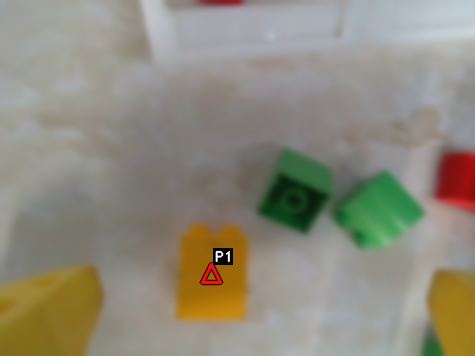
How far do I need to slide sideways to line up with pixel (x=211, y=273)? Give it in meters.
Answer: About 0.025 m left, I think.
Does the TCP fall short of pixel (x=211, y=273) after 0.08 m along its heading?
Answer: Nope.
